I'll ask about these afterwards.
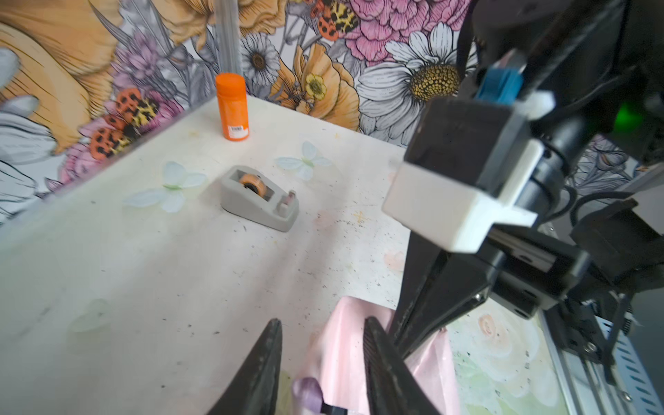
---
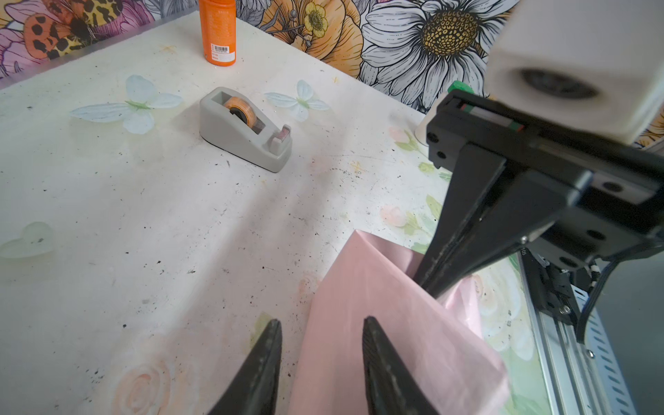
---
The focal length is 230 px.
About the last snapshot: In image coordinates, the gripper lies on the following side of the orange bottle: right.
